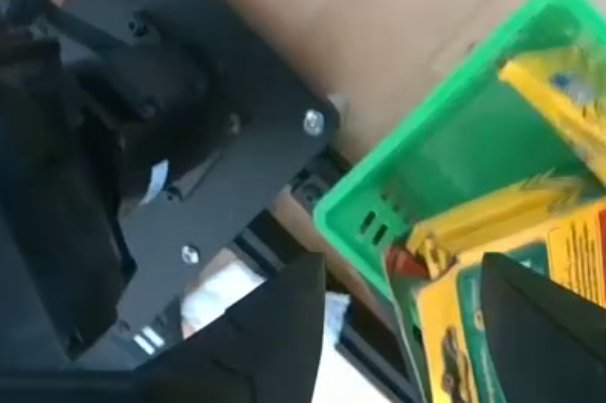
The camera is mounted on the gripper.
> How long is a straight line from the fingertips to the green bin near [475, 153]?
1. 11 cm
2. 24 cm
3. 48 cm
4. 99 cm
1
